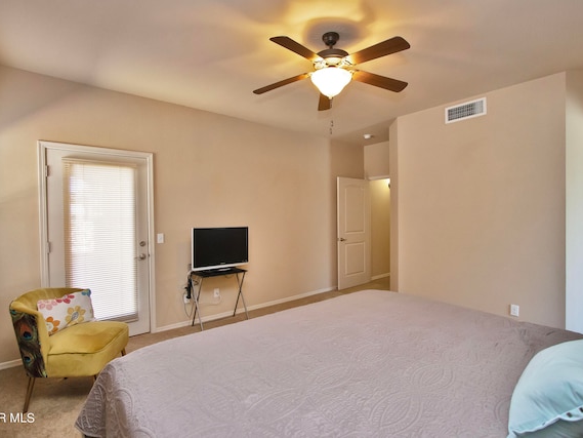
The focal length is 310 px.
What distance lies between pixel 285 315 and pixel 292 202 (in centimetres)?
284

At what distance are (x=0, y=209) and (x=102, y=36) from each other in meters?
1.76

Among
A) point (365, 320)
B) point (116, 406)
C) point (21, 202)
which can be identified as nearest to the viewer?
point (116, 406)

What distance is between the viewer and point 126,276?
3339 mm

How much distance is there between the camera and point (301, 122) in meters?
4.32

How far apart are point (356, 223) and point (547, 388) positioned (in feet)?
15.2

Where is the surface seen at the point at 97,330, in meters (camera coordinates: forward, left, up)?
(2.40, 1.50, -0.86)

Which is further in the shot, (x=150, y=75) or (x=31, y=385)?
(x=150, y=75)

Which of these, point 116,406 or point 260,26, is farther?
point 260,26

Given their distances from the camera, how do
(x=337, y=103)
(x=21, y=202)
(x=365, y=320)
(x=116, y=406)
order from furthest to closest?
1. (x=337, y=103)
2. (x=21, y=202)
3. (x=365, y=320)
4. (x=116, y=406)

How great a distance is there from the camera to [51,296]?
2571 millimetres

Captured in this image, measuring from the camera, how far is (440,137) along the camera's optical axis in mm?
3700

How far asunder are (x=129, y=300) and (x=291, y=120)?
295 cm

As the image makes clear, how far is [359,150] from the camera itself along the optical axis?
5732 mm

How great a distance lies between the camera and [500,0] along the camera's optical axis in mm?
1861

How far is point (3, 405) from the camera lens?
220cm

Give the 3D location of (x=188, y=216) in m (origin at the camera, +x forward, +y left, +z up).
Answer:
(3.76, 1.25, 0.03)

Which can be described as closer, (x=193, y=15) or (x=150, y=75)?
(x=193, y=15)

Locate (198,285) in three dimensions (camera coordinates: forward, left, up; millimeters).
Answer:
(3820, 1146, -818)

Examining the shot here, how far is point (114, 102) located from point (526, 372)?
3860mm

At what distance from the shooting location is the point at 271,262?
179 inches

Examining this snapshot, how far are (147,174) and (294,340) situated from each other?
2636mm

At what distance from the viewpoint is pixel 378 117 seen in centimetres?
406
